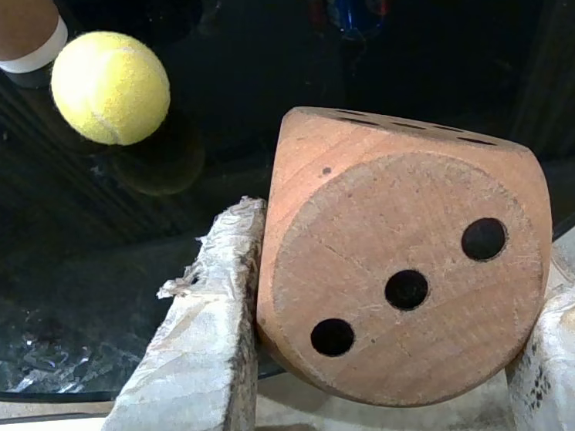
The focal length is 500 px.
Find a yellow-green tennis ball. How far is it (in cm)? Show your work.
Pixel: (111, 92)
Opposite edges: (50, 83), (169, 92)
Span in the image = √((169 − 50)² + (92 − 83)²) = 119 px
Actual span ≈ 6.5 cm
Depth = focal length × actual span / span in the image = 500 × 6.5 / 119 = 27.3 cm
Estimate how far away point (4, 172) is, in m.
0.325
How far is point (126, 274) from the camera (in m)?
0.286
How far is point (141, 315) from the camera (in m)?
0.276
